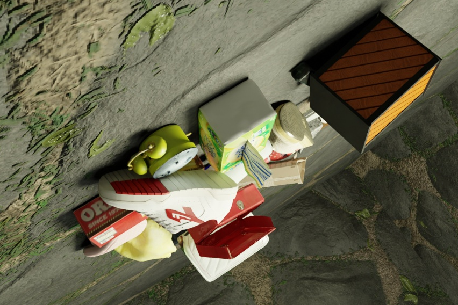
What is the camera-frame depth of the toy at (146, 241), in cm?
115.4
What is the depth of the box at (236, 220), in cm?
111.2
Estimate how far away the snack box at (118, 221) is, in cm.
90.5
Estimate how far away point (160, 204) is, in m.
0.776
